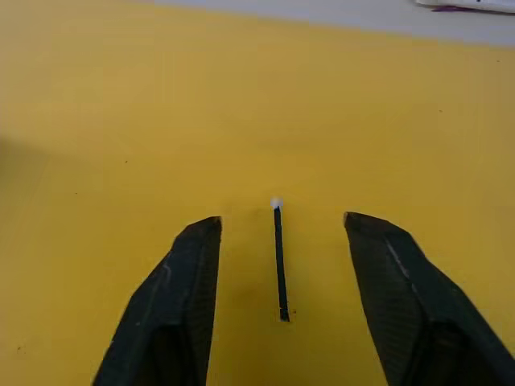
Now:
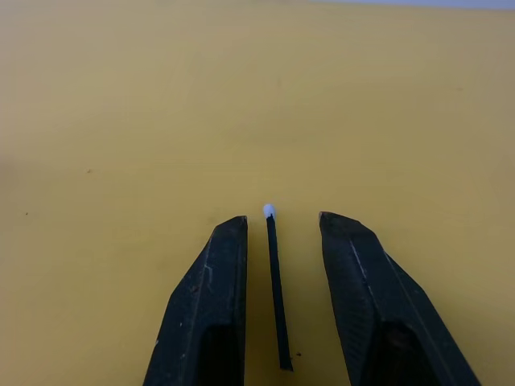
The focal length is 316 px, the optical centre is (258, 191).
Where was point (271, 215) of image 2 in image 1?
[278, 208]
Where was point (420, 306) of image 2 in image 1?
on the gripper
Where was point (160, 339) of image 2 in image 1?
on the gripper
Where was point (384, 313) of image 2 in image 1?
on the gripper
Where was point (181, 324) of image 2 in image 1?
on the gripper
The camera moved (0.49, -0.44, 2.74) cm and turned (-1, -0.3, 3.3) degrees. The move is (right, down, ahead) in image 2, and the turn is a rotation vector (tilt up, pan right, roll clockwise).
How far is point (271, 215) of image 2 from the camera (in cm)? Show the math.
Match in image 1: (278, 208)
Lens distortion: small
With the camera's turn undone = (278, 208) rotated by (1, 0.3, -3.3) degrees = (280, 201)
Disparity in y = 201 - 215 = -14 px
Pixels from centre = 201 - 191 = 10 px
Depth = (focal length * move down - pixels from centre * move ahead) / disparity = (316 * (-0.44) - 10 * 2.74) / (-14) = (-139.04 - 27.4) / (-14) = -166.44 / (-14) = 11.9 cm
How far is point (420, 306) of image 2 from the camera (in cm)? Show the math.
Match in image 1: it moves with the camera, so can't triangulate
Depth: about 6.2 cm
